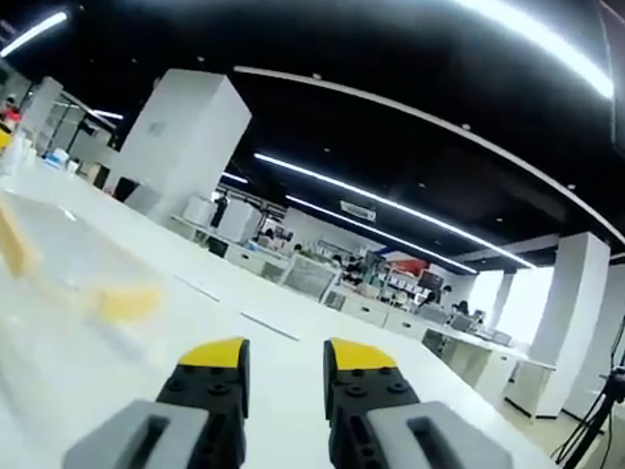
| the spot at <459, 278> behind the spot at <321, 86> (depth) (meters) | 2.61 |
| farther from lens, the spot at <219, 96> or the spot at <284, 33> | spot at <219, 96> |
| which farther the spot at <282, 348> vs the spot at <292, 247> | spot at <292, 247> |
| range to the spot at <475, 393> (meters) | 0.50 |
